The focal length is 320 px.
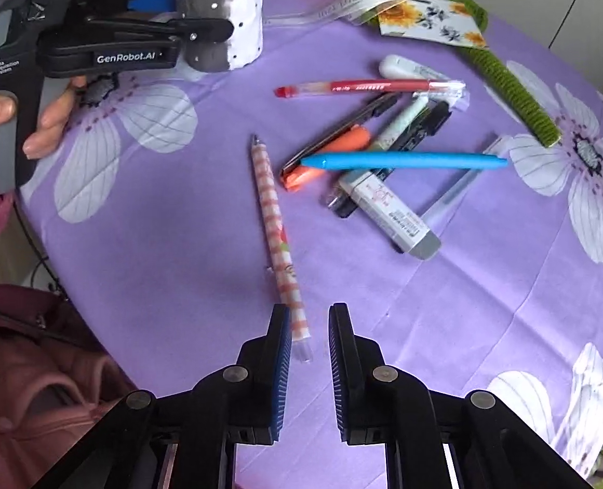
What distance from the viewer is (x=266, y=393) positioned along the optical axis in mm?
77

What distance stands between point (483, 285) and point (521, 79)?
260mm

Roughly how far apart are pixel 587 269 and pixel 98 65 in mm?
348

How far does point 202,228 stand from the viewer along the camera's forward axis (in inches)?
6.95

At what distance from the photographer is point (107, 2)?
0.153 meters

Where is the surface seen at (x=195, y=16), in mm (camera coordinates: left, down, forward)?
(79, -164, 180)

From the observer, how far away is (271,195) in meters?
0.180

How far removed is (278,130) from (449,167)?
11.9 centimetres

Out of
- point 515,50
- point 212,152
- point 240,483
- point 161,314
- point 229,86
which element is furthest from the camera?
point 515,50

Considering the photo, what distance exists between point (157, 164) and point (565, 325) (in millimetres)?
294

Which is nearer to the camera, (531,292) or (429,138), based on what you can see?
(531,292)

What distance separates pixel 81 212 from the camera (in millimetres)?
178

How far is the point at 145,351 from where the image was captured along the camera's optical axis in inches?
5.86

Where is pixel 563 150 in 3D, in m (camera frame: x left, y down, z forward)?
(-0.248, -0.086, 0.218)

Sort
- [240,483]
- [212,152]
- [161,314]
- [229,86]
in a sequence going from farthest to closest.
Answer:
[229,86], [212,152], [161,314], [240,483]

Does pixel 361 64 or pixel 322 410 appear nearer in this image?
pixel 322 410

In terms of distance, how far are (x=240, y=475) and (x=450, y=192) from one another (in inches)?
8.02

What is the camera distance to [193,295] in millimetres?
161

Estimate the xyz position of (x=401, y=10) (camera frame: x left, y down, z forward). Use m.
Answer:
(-0.097, -0.230, 0.242)

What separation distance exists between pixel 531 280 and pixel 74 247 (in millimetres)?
295

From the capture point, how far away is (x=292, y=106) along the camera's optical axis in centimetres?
21.5

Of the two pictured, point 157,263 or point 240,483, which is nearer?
point 240,483

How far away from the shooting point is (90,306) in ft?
0.516
